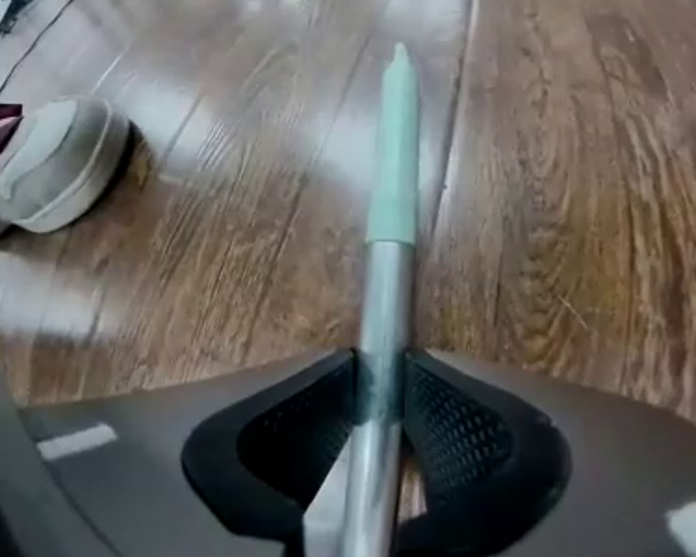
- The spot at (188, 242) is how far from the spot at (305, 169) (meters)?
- 0.072m.
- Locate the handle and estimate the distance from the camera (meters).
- (388, 181), 0.124m
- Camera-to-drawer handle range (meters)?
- Not visible.
